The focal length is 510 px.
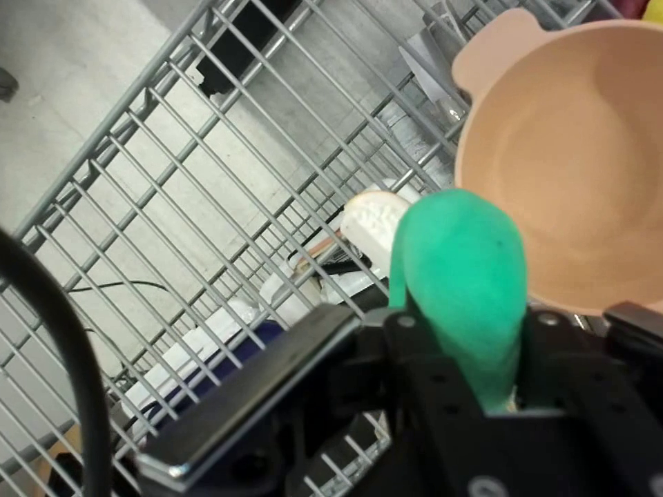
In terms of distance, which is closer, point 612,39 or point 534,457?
point 534,457

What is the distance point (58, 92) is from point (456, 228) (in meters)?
1.225

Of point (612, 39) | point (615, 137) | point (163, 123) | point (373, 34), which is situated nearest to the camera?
point (612, 39)

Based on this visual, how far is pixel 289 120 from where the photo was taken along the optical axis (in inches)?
39.89

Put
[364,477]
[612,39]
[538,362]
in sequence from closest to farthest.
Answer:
[364,477]
[538,362]
[612,39]

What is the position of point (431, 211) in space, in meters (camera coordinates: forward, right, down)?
(0.158, 0.032, -0.012)

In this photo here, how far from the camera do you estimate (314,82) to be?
992 mm

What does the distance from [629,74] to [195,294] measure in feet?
3.073

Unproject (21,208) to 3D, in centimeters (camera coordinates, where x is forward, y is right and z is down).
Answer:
(121.9, -70.9, -9.3)

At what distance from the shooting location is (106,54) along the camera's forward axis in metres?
1.103

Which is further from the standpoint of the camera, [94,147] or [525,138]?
[94,147]

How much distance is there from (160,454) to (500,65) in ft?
0.618

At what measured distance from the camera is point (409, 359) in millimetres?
103

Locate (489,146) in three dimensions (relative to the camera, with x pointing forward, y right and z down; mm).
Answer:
(230, 73, -47)

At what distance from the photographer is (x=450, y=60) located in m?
0.765

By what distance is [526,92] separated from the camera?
0.219m

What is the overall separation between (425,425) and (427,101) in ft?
2.629

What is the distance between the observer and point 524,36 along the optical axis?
200mm

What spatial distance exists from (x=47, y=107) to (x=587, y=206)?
122.0cm

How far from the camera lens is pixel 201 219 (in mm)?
1093

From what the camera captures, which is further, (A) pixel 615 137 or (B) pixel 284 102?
(B) pixel 284 102

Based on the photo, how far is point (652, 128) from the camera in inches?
8.50

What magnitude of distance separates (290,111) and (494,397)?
0.937 metres
